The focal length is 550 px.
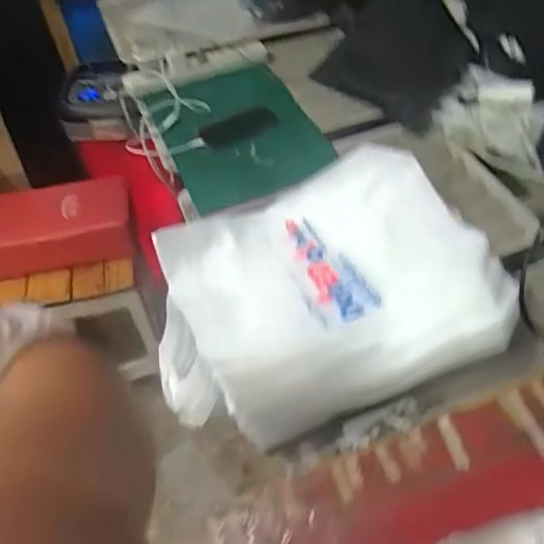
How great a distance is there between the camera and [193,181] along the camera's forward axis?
1.273m

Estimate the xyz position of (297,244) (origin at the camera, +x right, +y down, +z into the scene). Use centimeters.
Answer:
(4.0, -4.0, 82.3)

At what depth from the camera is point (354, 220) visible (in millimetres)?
819

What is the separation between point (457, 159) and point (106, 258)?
0.835 metres

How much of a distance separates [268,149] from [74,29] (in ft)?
2.640

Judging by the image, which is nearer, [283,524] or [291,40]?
[283,524]

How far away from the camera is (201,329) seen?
0.765 m

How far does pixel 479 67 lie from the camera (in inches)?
41.16

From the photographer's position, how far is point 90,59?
159.6cm

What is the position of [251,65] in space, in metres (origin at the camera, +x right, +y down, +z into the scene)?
(-0.045, -0.492, 1.350)

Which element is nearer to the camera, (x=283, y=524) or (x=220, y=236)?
(x=283, y=524)

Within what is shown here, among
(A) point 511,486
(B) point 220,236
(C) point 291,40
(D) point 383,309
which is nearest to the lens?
(A) point 511,486

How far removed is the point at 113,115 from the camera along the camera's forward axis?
4.588 ft

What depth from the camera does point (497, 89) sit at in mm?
1009

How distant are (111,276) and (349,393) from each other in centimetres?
85.6

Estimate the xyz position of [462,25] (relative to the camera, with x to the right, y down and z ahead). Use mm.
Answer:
(397, -512, 1127)

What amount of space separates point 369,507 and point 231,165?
84.5cm

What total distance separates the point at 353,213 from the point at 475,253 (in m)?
0.187

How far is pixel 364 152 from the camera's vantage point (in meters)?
0.800

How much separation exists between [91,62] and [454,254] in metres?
1.257

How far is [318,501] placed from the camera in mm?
495

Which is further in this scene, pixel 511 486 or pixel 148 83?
pixel 148 83

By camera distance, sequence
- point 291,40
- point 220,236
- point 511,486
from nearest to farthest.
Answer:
1. point 511,486
2. point 220,236
3. point 291,40
